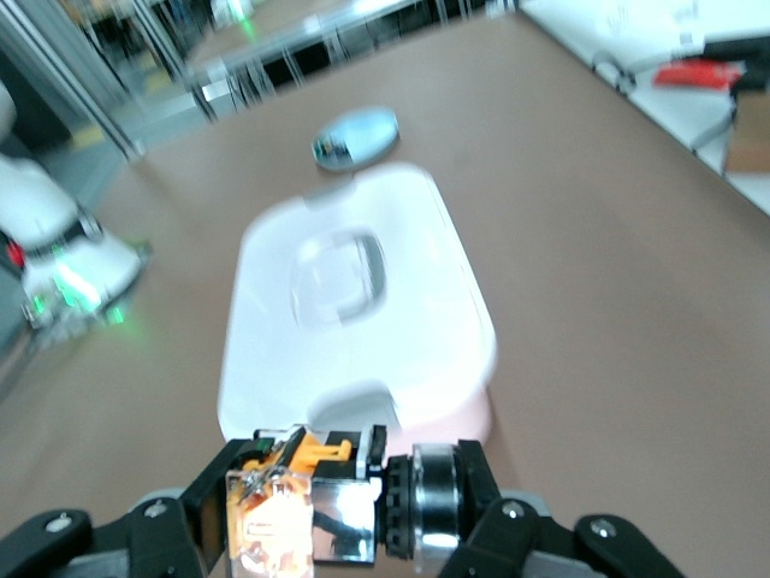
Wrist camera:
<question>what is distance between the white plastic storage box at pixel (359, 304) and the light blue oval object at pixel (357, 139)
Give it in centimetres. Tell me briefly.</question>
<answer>Looks like 63.8 cm.</answer>
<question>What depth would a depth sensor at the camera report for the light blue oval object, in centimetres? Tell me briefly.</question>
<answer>It's 96.9 cm away.</answer>
